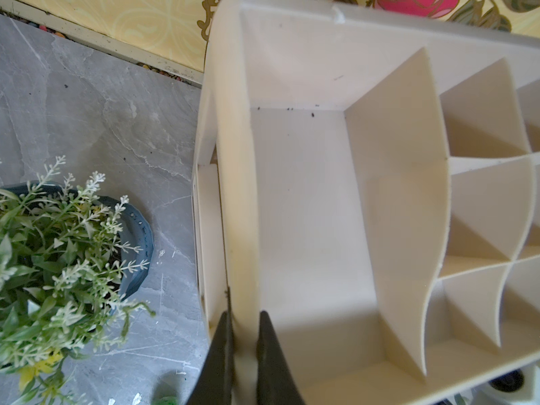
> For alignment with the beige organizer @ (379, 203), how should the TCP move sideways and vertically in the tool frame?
Needs 3.2 in to the right and 1.0 in up to point at the beige organizer @ (379, 203).
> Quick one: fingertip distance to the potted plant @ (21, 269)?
roughly 5.4 in
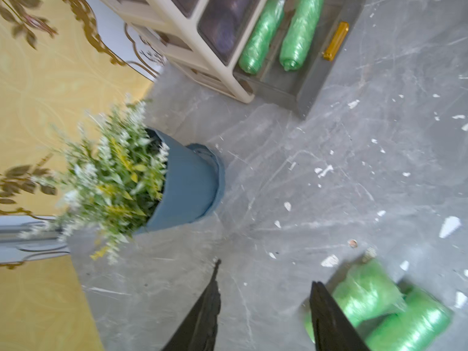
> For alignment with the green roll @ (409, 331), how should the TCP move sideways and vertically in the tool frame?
Needs 5.7 in to the right and 5.1 in down to point at the green roll @ (409, 331).
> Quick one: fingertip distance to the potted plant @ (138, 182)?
roughly 7.0 in
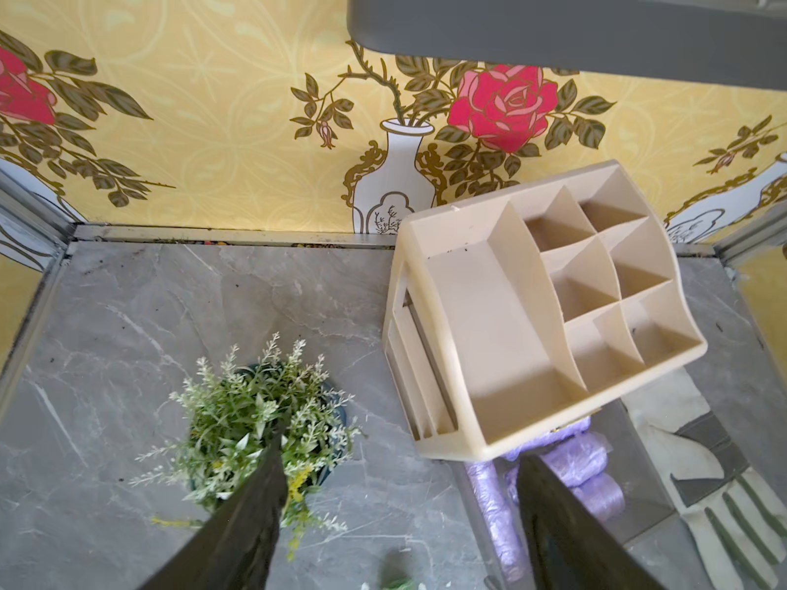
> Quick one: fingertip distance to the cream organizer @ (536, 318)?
roughly 7.9 in
